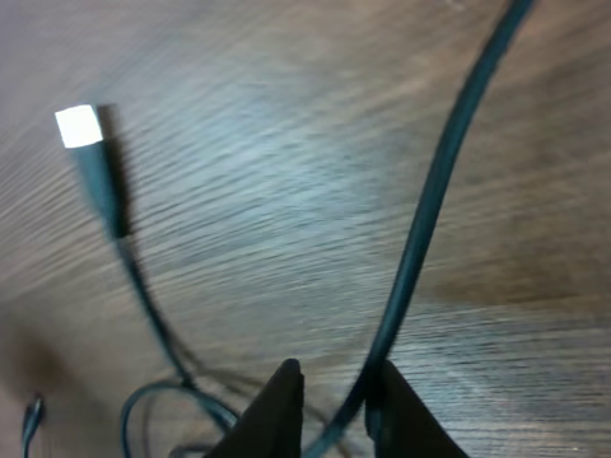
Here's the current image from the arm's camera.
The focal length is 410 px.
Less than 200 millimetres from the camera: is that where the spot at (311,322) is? yes
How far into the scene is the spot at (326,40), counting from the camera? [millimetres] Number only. 105
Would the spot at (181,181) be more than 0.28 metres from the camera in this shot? no
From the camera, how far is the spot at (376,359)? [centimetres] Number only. 12.3
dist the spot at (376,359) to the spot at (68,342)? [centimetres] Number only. 17.0
